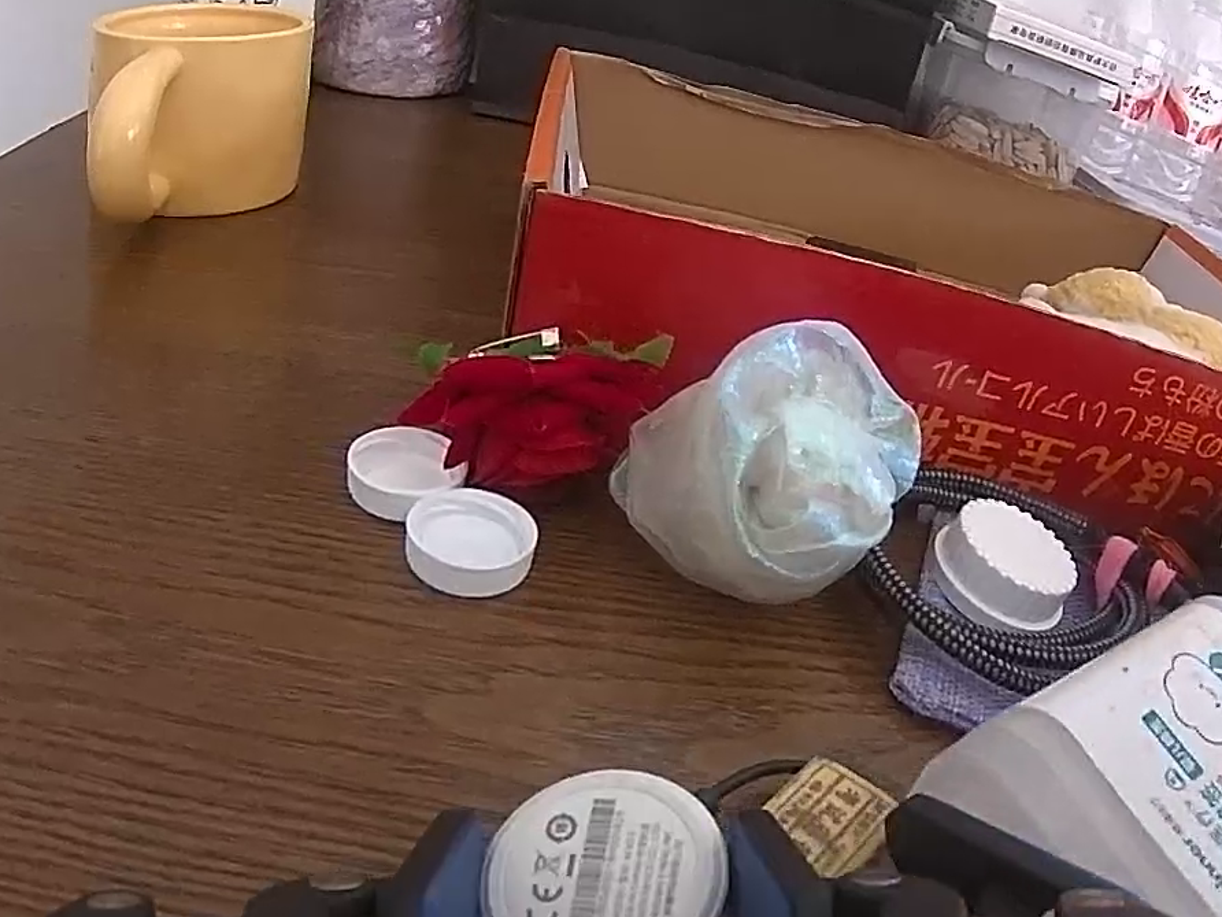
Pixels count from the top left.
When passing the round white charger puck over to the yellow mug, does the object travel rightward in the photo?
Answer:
no
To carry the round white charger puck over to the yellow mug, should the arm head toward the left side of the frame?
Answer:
yes
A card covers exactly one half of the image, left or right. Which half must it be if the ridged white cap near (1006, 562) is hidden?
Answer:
right
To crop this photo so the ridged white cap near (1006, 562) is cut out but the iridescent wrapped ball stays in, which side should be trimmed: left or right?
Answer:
right
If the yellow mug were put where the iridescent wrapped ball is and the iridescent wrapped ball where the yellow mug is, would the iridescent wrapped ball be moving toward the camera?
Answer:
no
